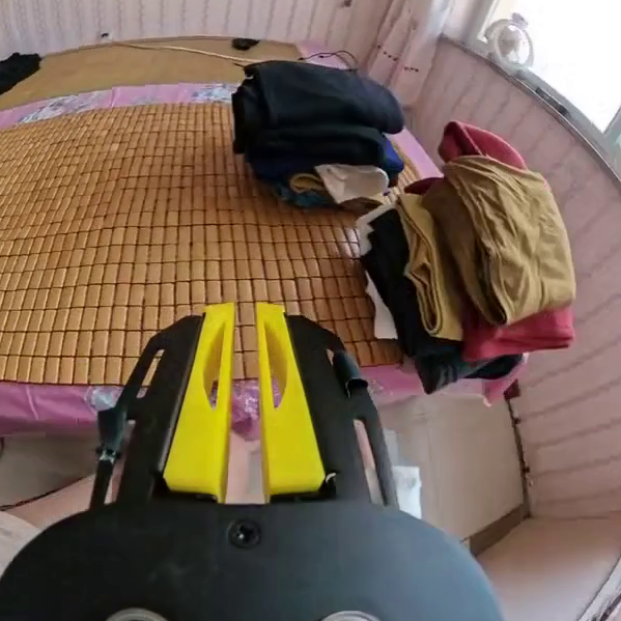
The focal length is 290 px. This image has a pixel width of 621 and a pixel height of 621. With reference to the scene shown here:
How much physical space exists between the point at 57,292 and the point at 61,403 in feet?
0.58

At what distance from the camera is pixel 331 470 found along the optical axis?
6.3 centimetres

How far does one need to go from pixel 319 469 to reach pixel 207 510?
0.03m

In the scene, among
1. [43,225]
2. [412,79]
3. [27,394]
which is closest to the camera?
[27,394]

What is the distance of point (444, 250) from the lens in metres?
0.37

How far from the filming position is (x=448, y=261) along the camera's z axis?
1.212 feet

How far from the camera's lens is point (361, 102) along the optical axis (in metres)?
0.45

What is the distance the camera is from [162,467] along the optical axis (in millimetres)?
55

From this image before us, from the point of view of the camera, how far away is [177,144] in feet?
1.89

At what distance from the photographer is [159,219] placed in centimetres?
45.4

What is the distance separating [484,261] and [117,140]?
2.629 feet

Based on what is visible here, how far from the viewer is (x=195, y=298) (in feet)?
1.33

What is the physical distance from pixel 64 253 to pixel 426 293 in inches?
22.24

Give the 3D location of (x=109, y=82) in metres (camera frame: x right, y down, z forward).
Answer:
(-0.688, -0.859, 0.694)

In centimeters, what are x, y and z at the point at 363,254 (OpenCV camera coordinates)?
(8.7, -8.9, 46.6)

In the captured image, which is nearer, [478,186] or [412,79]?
[478,186]

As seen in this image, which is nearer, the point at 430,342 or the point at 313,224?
the point at 430,342

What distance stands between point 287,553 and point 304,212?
1.859 ft

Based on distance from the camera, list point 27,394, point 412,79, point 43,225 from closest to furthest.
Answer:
point 27,394, point 43,225, point 412,79

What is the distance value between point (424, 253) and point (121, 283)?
43.9 centimetres

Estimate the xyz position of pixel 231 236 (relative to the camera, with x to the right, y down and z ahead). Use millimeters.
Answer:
(-133, -128, 480)

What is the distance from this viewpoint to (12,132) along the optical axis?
0.47 meters

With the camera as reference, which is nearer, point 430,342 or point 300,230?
point 430,342
